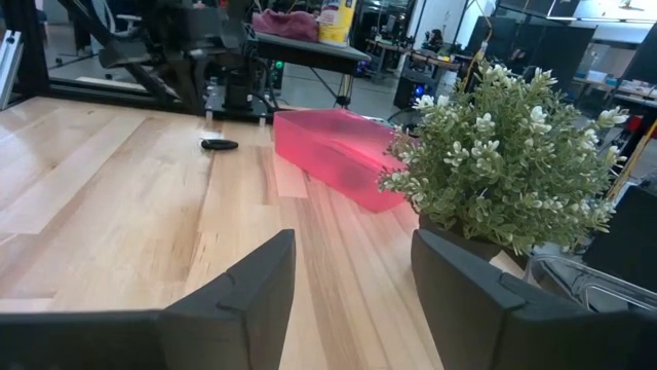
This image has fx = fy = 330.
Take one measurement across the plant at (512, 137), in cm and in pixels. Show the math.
True span ≈ 13.1 cm
Endpoints: (483, 239), (529, 82)
Apparent span = √((529 - 483)² + (239 - 82)²) = 164 px
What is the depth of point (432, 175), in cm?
26.7
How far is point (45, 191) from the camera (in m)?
0.367
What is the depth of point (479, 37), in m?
4.354
